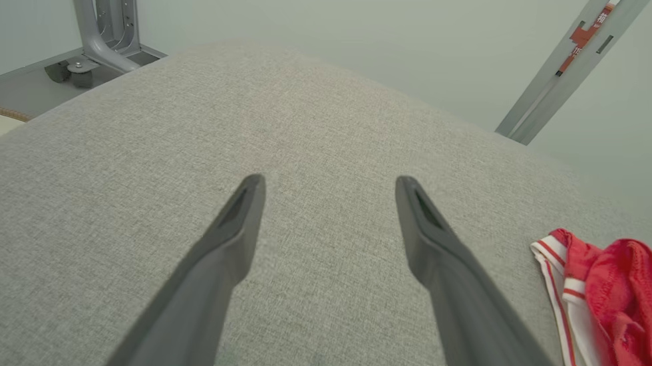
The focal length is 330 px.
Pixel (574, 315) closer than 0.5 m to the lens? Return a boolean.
true

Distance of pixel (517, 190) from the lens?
Depth: 0.326 m.

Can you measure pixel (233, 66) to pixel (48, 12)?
It comes to 0.617 m.

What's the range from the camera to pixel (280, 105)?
It's about 0.324 m away.

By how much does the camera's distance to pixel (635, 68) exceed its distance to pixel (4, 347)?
Pixel (635, 68) is farther by 0.429 m.

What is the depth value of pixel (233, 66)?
0.367 m or so.

